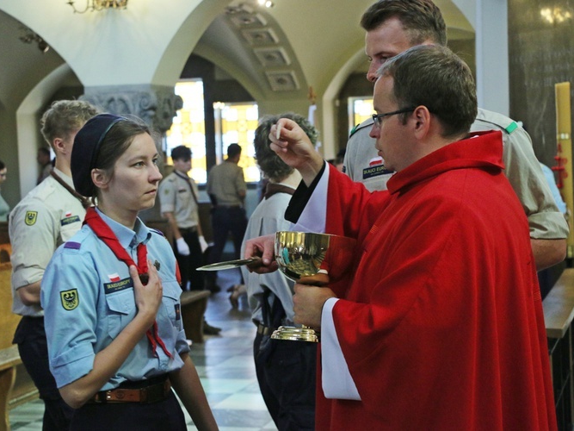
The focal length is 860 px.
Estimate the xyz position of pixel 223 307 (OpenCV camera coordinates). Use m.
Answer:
(-0.74, 1.06, 9.97)

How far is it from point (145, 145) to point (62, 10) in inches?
303

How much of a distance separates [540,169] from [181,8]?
7.21 metres

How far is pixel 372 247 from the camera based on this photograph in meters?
1.84

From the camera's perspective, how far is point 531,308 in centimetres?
179

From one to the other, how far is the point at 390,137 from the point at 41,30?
840cm

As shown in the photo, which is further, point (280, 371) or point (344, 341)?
point (280, 371)

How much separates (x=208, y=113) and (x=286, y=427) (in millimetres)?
13724

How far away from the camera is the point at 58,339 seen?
2075mm

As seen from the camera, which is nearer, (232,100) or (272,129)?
(272,129)

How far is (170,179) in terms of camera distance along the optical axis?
9380 mm

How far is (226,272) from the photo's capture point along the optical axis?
45.1 ft

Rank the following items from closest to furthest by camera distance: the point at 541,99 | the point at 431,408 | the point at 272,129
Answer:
the point at 431,408, the point at 272,129, the point at 541,99

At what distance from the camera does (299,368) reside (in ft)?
10.2

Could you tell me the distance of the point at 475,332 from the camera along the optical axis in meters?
1.64

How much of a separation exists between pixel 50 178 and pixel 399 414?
206 centimetres

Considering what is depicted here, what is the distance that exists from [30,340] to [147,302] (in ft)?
3.55

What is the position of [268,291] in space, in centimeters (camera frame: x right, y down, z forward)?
(-7, 29, 328)

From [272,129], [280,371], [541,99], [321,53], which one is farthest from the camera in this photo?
[321,53]

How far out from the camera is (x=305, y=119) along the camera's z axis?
3.46 meters

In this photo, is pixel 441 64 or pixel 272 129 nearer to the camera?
pixel 441 64

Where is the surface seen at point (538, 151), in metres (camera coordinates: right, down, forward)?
(2.16, -0.55, 7.44)

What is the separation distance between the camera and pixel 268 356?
3.15m
